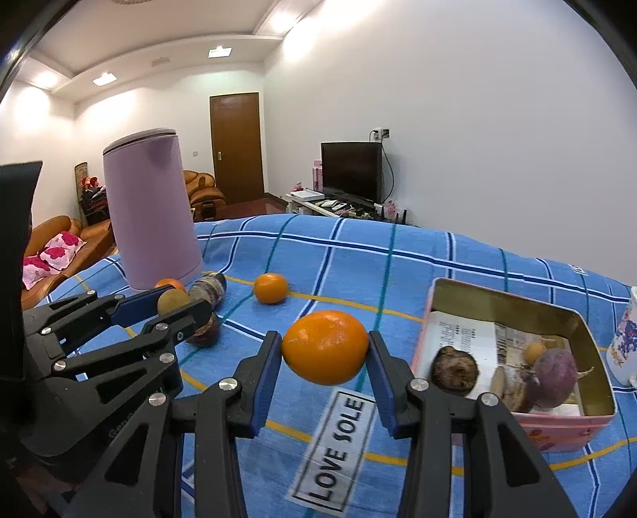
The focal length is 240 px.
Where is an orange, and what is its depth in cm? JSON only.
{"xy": [323, 346], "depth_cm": 9.8}
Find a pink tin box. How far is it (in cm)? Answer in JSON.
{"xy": [454, 297], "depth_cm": 23.7}
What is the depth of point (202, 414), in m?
0.057
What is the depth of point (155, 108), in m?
2.687
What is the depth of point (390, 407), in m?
0.067
